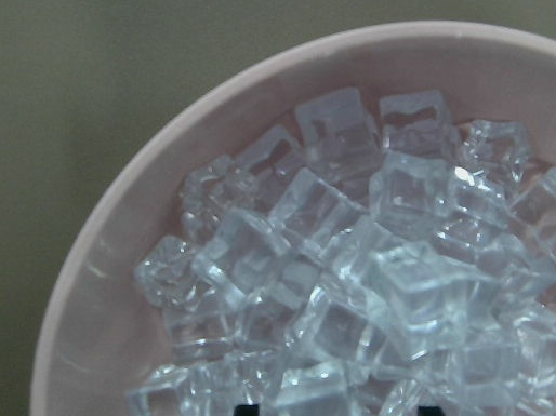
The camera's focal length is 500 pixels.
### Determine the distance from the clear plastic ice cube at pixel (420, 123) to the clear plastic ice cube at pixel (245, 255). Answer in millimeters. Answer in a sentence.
In the real scene, the clear plastic ice cube at pixel (420, 123) and the clear plastic ice cube at pixel (245, 255) are separated by 74 mm, point to point.

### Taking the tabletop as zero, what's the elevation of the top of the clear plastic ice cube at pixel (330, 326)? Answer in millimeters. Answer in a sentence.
Measured up from the tabletop, the highest point of the clear plastic ice cube at pixel (330, 326) is at 61 mm.

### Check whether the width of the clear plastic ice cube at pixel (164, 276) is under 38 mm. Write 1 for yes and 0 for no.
1

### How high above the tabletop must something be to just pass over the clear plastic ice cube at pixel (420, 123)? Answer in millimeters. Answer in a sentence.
Measured up from the tabletop, the highest point of the clear plastic ice cube at pixel (420, 123) is at 50 mm.

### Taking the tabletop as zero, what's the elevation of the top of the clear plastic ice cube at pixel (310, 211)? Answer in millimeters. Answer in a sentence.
Measured up from the tabletop, the highest point of the clear plastic ice cube at pixel (310, 211) is at 55 mm.

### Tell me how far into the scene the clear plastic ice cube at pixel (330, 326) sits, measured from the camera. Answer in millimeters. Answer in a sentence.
From the viewpoint of this photo, the clear plastic ice cube at pixel (330, 326) is 165 mm away.

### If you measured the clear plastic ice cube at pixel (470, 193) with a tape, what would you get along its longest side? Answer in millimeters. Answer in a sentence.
A ruler laid along the clear plastic ice cube at pixel (470, 193) would read about 23 mm.

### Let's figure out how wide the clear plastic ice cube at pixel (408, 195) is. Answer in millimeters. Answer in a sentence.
For the clear plastic ice cube at pixel (408, 195), the width is 26 mm.

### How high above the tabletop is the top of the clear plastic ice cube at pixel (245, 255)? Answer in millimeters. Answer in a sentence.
The top of the clear plastic ice cube at pixel (245, 255) is 59 mm above the tabletop.

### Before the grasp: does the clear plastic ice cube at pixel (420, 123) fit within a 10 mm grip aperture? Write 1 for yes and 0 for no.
0

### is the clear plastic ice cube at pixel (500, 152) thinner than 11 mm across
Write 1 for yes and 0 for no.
0

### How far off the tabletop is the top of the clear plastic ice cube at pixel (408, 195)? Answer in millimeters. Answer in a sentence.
Measured up from the tabletop, the highest point of the clear plastic ice cube at pixel (408, 195) is at 55 mm.

